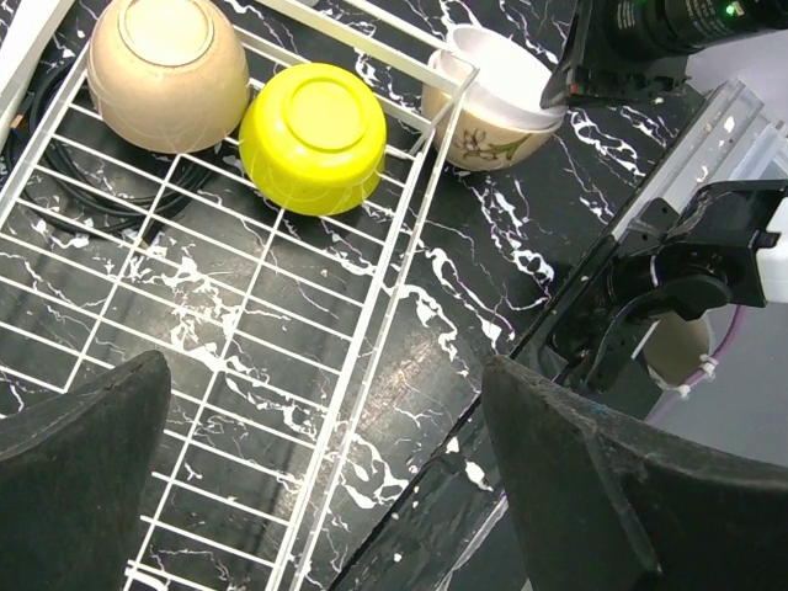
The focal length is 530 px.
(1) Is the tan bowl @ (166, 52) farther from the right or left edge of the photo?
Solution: right
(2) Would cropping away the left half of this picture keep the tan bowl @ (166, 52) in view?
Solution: no
